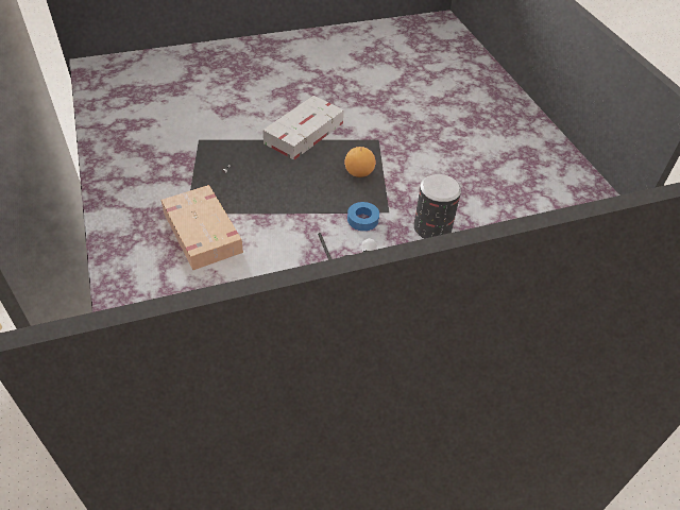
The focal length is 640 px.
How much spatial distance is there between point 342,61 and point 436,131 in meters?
0.36

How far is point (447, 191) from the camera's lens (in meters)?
1.14

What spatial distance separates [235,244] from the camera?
1147mm

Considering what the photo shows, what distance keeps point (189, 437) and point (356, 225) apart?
595 mm

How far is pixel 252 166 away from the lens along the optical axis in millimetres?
1340

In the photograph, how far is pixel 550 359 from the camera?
884 millimetres

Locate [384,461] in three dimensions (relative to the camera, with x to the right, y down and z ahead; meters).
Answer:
(0.066, 0.310, 0.955)

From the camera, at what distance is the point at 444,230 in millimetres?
1189

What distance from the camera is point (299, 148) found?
1350mm

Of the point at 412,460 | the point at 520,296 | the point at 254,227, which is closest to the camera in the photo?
the point at 520,296

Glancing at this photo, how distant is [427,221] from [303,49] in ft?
2.40

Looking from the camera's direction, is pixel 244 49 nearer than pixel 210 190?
No

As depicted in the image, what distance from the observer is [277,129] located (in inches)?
53.80

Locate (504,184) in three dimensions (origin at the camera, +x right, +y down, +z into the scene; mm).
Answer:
(343, -148, 1332)

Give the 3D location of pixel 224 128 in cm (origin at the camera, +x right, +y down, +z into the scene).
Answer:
(-25.8, -28.4, 142.7)

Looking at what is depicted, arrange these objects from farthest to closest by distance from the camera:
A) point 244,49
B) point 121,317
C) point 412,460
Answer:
point 244,49
point 412,460
point 121,317

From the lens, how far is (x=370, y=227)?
4.001ft

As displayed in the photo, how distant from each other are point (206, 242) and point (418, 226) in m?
0.39

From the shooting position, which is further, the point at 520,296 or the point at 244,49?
the point at 244,49

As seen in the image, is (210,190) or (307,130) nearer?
(210,190)

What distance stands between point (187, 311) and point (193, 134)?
3.017ft

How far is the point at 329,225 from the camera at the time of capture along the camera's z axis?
1.23 meters

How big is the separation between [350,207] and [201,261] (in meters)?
0.30
